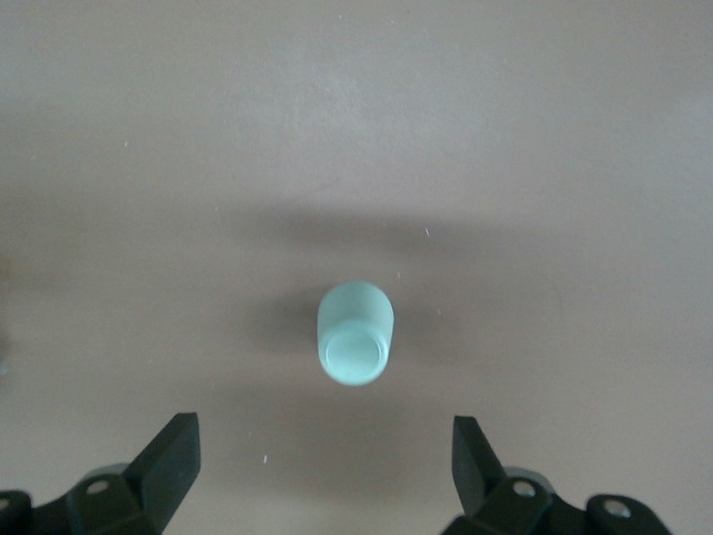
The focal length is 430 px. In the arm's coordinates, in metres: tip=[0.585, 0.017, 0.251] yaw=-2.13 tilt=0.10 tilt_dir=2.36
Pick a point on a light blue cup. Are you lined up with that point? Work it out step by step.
Light blue cup: pixel (354, 317)
Going straight down, the gripper lands at: (351, 275)
Gap right in the image ≈ 0.005 m
Gap up in the image ≈ -0.017 m
Image right, in the arm's axes = (cos(yaw), sin(yaw)) = (cos(-2.13), sin(-2.13)) = (-0.531, -0.848)
Image up, in the arm's axes = (-sin(yaw), cos(yaw)) = (0.848, -0.531)
Move = gap right × image right + gap up × image up = 0.005 × (-0.531, -0.848) + (-0.017) × (0.848, -0.531) = (-0.017, 0.005) m
Target = tip + move = (0.585, 0.017) + (-0.017, 0.005) = (0.568, 0.022) m
Length of the move = √((-0.017)² + 0.005²) = 0.018 m
Lined up (within 0.02 m)? 0.018 < 0.02, so yes
